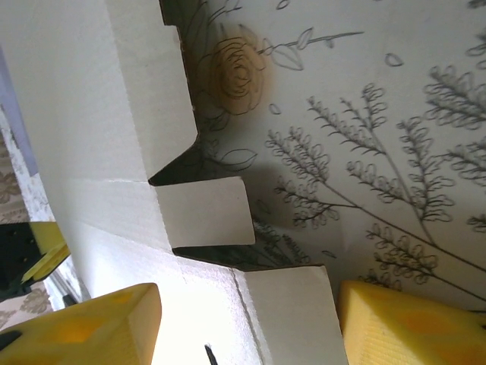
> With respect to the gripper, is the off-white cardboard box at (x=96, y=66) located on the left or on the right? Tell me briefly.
Left for the off-white cardboard box.
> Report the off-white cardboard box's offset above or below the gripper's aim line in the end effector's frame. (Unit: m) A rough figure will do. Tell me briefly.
Roughly 0.06 m up.
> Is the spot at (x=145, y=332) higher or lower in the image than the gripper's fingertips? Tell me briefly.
In the image, the spot at (x=145, y=332) appears lower than the gripper's fingertips.
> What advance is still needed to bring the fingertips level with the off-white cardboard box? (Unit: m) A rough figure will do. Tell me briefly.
About 0.05 m, forward only.
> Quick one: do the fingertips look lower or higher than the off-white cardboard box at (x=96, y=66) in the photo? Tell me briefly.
The fingertips are lower in the photo.
